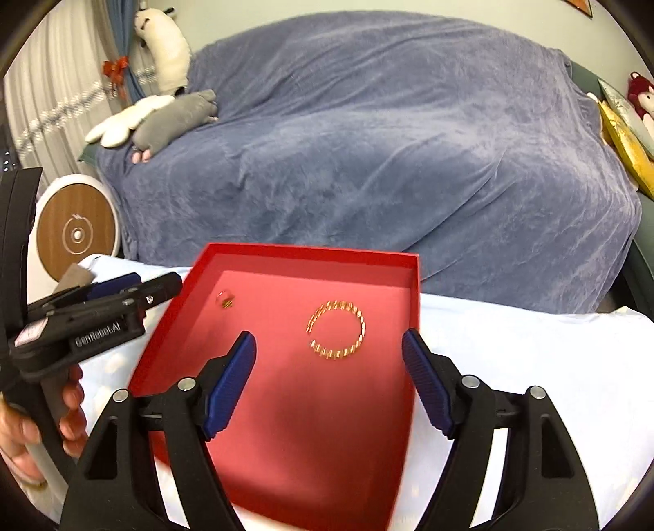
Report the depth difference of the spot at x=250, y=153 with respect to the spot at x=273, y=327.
Approximately 39.9 centimetres
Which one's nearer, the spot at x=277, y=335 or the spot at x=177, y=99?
The spot at x=277, y=335
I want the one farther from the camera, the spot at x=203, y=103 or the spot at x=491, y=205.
The spot at x=203, y=103
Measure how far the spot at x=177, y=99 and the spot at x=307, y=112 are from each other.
Approximately 65.3 centimetres
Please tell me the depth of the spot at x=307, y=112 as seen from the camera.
Approximately 79.3 centimetres
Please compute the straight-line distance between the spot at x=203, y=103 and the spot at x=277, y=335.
Approximately 115.2 centimetres
